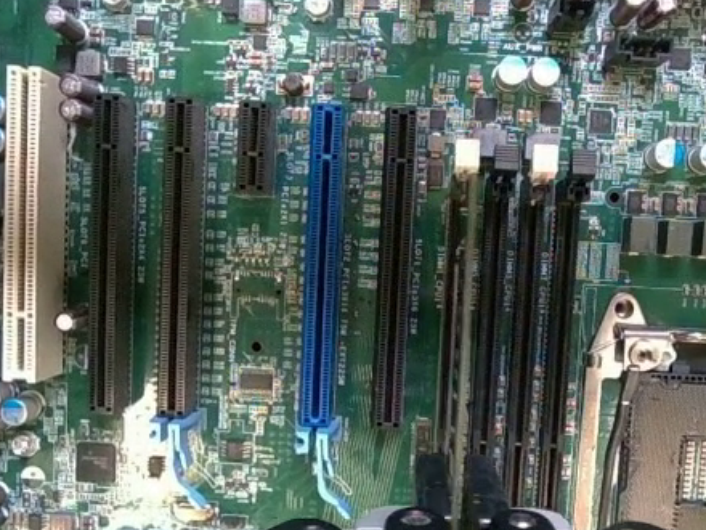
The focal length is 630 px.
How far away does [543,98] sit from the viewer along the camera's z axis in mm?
179

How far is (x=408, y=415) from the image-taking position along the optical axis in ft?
0.601

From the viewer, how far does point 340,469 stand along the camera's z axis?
0.607 ft

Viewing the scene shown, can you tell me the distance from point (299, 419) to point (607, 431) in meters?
0.090

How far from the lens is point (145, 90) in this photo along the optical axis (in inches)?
7.41

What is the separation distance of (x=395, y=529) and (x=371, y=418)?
0.077 meters

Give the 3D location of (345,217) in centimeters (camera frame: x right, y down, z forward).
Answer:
(-0.2, -1.4, 18.4)

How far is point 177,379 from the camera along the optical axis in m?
0.181

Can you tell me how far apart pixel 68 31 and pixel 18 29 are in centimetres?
1.8

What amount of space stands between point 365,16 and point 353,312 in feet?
0.277

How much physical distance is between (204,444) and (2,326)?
0.068 meters

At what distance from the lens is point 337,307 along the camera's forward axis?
184 millimetres

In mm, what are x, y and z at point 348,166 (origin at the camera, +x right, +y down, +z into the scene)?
(-1, -28, 184)

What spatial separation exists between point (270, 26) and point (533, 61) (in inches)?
2.98

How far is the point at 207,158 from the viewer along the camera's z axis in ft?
0.613

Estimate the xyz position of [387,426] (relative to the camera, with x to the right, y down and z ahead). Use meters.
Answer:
(0.010, 0.046, 0.178)

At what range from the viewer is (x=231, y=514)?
0.188 metres

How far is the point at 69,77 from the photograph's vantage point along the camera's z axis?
0.179 metres
